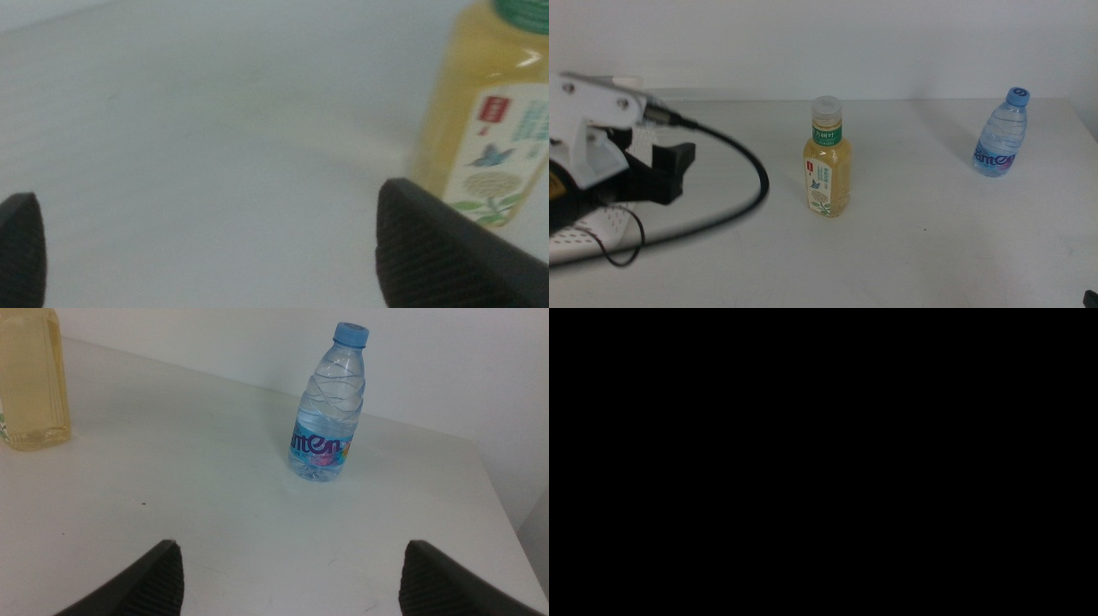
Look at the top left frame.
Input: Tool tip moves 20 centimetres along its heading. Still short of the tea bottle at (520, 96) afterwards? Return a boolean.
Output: False
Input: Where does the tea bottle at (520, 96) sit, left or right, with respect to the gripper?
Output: The tea bottle at (520, 96)? right.
